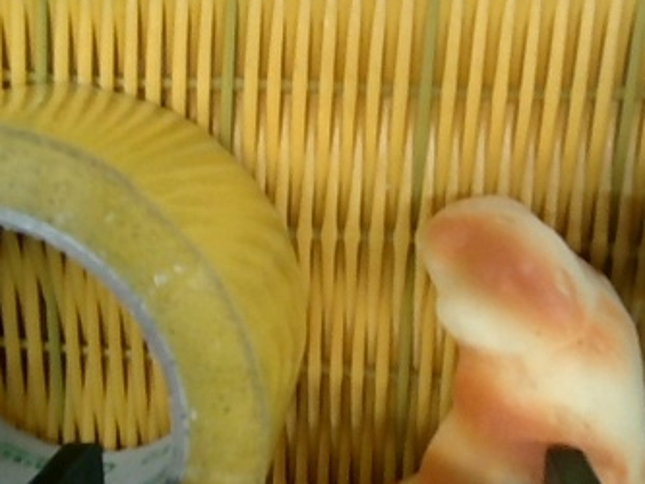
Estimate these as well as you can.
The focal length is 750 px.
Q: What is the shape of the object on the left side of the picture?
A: A round ring
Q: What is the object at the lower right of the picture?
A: It is a puffy, curved, cream-and-orange object that resembles a piece of bread or a pastry.
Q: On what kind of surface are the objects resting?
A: The objects are resting on a yellow mat of thin, woven slats that resemble bamboo.
Q: Tell me the distance from the viewpoint to the spot at column 502, row 459.
A: 15 cm
Q: how far between the surface at column 248, row 448 and the spot at column 502, row 459
A: 5 cm
